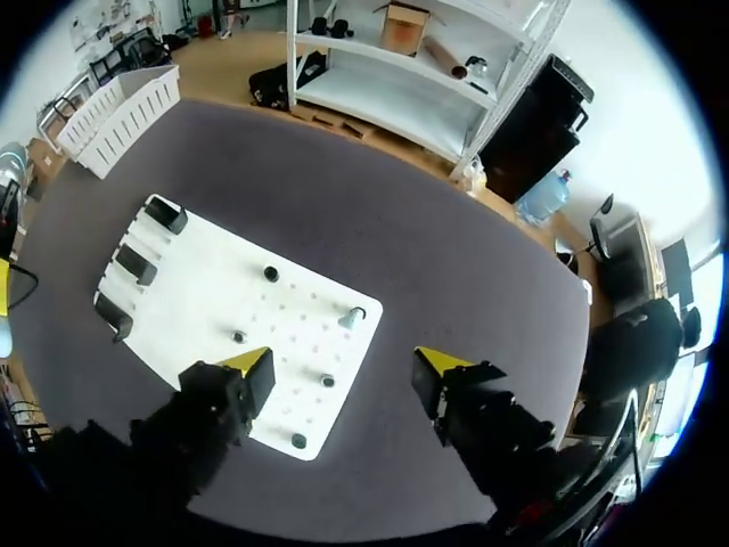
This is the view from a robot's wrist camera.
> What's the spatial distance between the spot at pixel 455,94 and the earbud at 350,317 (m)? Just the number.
1.701
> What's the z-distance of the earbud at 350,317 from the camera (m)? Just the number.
0.178
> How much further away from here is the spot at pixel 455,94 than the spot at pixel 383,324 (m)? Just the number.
0.977
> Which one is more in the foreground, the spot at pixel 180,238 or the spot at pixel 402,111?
spot at pixel 180,238
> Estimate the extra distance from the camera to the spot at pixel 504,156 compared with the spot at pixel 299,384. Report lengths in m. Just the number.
0.927
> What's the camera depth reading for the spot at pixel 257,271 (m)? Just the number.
0.204
